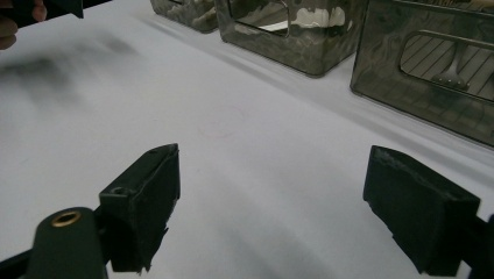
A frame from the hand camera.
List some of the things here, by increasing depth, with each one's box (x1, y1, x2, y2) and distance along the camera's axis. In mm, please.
1. transparent gray plastic bin: [216, 0, 367, 77]; 213 mm
2. transparent gray plastic bin: [351, 0, 494, 146]; 233 mm

